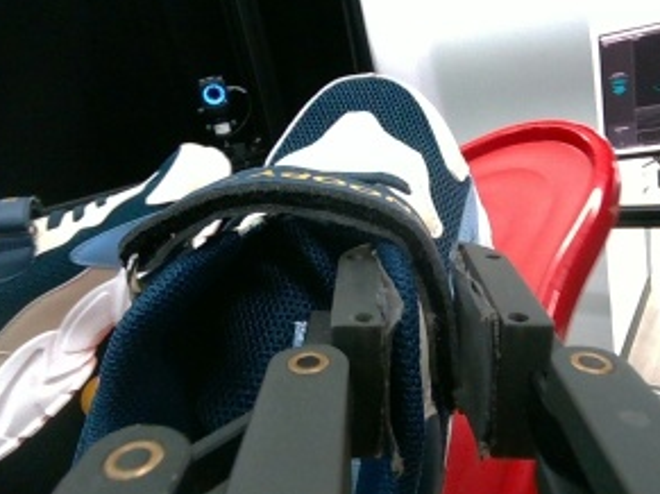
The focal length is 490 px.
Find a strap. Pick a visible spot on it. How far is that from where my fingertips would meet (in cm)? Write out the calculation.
Where the fingertips would meet: pixel (416, 293), depth ≈ 11.2 cm
Strap: pixel (5, 227), depth ≈ 24.8 cm
Ahead = object depth − fingertip depth = 24.8 − 11.2 = 13.6 cm
Right of the fingertips ≈ -19.7 cm
Down from the fingertips ≈ -2.3 cm
Total distance = √(ahead² + right² + down²) = √(13.6² + (-19.7)² + (-2.3)²) = 24.0 cm
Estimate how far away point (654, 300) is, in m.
2.133
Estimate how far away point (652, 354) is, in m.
1.810
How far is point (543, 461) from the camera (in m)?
0.075
